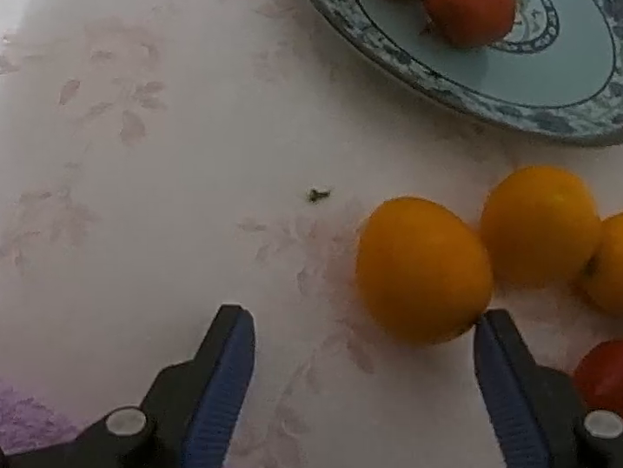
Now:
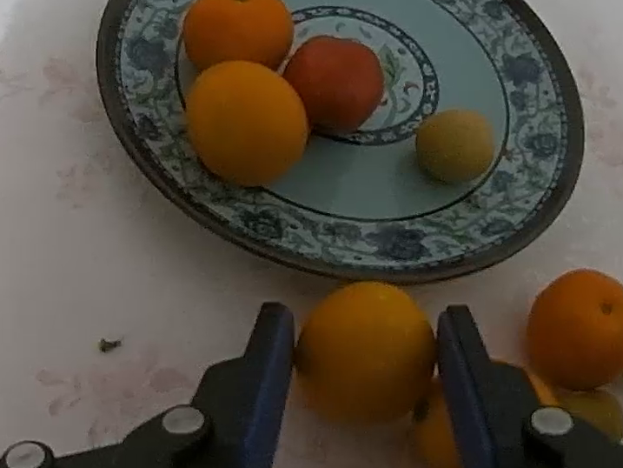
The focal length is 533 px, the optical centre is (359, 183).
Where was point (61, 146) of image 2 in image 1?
[248, 35]
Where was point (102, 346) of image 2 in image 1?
[312, 196]
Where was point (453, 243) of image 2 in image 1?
[592, 126]
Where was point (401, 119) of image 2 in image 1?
[535, 36]
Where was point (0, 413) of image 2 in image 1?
[204, 262]
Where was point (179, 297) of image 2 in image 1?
[376, 157]
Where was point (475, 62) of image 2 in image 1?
[582, 0]
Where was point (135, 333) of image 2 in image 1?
[340, 186]
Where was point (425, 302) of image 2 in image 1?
[580, 169]
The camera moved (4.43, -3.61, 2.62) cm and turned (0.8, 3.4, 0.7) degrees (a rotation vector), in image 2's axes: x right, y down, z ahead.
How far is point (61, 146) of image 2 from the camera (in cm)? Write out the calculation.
Match in image 1: (248, 35)
Lens distortion: too large to triangulate
Depth ≈ 14.8 cm
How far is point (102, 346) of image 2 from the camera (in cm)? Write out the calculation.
Match in image 1: (312, 196)
Lens distortion: too large to triangulate
Depth ≈ 12.3 cm
